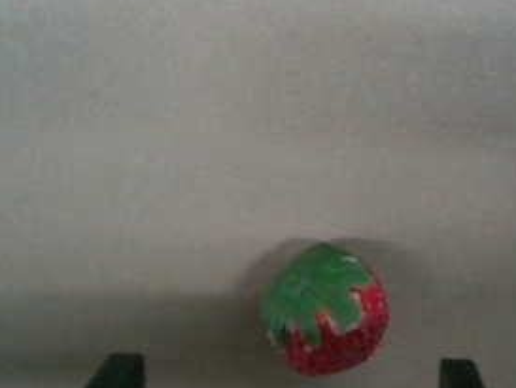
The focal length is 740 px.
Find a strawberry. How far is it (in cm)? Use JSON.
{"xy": [324, 303], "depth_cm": 18.3}
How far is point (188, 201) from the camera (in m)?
0.191
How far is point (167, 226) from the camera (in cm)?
19.2
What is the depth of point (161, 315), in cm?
19.6
